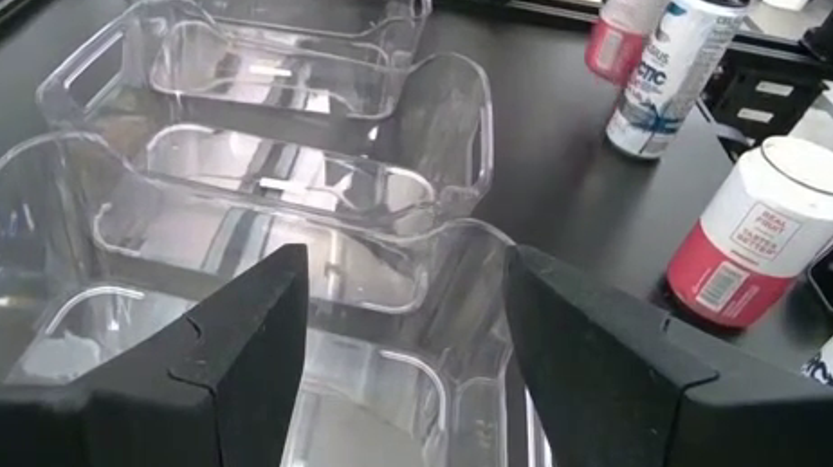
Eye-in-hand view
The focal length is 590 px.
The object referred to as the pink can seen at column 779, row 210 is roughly 12.7 cm long.
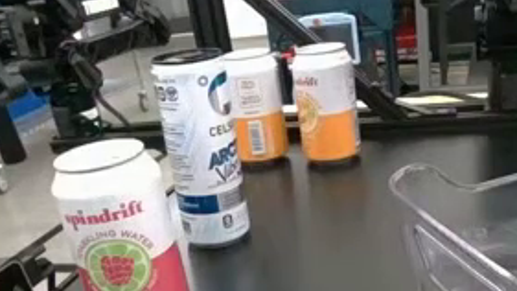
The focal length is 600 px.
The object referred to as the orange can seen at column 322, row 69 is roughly 12.4 cm long.
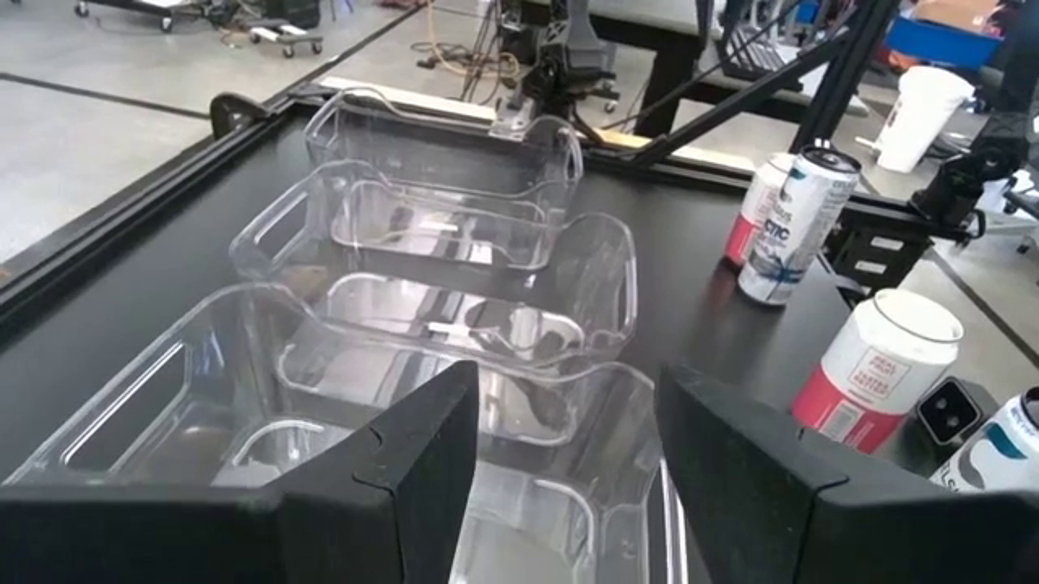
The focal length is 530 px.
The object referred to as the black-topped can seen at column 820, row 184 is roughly 15.7 cm long.
